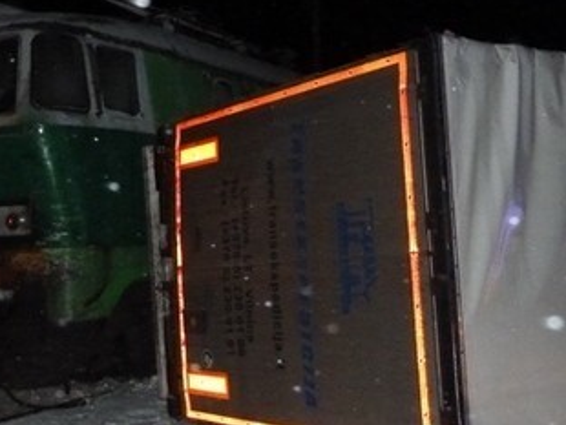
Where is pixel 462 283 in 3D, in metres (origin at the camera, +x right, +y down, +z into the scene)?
(0.85, 0.34, 4.05)

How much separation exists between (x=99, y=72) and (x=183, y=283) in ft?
8.57

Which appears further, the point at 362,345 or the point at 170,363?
the point at 170,363

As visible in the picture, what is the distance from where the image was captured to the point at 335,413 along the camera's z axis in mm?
4531

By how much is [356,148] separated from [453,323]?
1060 millimetres

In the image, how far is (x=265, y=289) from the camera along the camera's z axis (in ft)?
16.3

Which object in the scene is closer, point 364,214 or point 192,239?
point 364,214

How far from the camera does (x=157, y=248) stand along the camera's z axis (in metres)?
5.65

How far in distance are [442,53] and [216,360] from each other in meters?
2.40

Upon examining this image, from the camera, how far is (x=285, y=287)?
15.9 feet

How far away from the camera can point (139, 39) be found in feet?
25.2

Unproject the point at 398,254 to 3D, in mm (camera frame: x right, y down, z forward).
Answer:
(579, 213, 4263)

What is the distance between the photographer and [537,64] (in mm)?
4586

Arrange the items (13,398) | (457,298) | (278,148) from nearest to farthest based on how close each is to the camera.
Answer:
(457,298), (278,148), (13,398)

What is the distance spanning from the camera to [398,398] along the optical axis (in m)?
4.26

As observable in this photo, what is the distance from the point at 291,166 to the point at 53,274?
2.88m

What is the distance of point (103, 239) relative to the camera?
7132 millimetres

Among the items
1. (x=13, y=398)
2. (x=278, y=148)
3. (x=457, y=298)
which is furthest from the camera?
(x=13, y=398)

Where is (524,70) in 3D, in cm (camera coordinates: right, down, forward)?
(125, -74, 449)

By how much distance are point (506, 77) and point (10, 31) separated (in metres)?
4.37

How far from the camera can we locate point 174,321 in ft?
18.3

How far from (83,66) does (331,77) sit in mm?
3235

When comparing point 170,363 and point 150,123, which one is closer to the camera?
point 170,363
